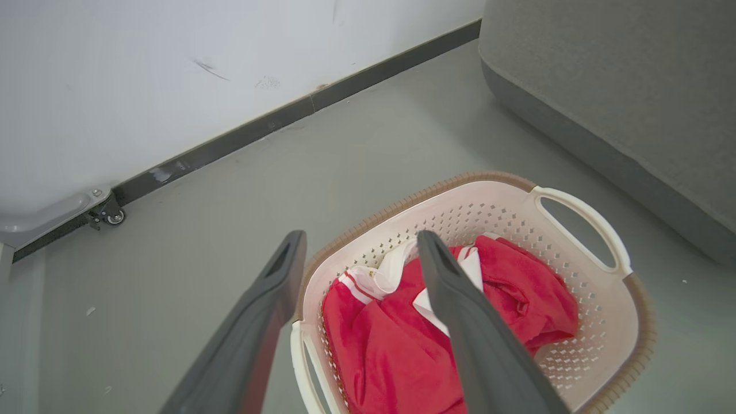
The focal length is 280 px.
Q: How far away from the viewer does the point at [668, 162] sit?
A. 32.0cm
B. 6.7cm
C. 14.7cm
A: A. 32.0cm
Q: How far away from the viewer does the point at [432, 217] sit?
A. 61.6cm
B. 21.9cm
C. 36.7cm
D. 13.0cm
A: C. 36.7cm
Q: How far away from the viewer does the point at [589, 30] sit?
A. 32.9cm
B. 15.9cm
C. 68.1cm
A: A. 32.9cm
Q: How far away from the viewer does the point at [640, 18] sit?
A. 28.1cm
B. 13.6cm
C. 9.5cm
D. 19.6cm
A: A. 28.1cm
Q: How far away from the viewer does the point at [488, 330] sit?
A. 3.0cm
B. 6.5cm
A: B. 6.5cm
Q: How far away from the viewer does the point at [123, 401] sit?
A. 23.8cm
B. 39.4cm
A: B. 39.4cm
